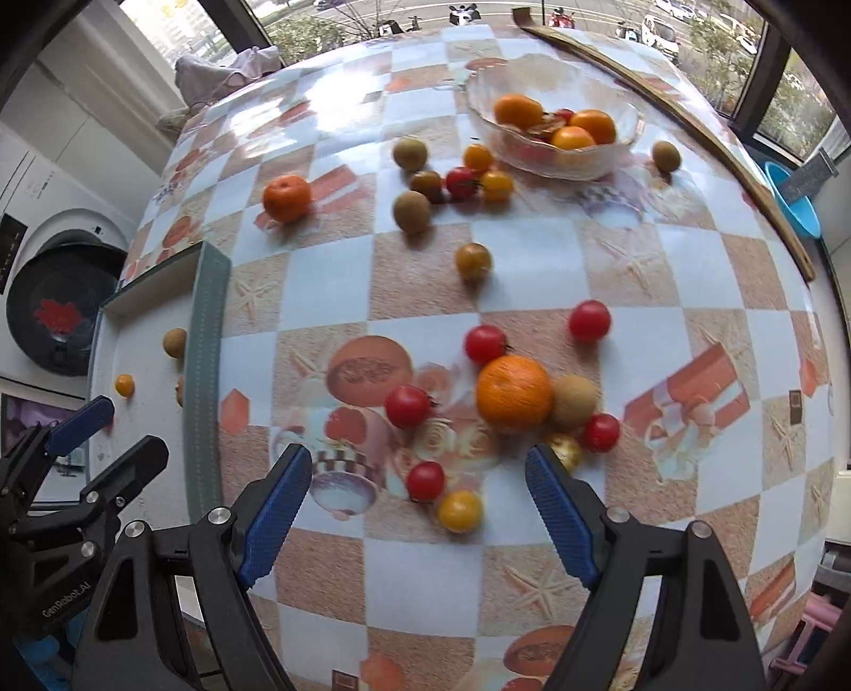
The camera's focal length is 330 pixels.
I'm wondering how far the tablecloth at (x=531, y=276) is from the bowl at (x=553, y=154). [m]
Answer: About 0.077 meters.
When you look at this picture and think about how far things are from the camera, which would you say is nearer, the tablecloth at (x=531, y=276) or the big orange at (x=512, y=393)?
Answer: That's the big orange.
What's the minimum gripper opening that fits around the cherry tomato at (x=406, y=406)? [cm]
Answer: 2.3 centimeters or so.
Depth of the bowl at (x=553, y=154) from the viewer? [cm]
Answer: 15.0 centimeters.
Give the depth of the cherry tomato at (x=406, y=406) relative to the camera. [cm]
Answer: About 15.8 centimeters from the camera.
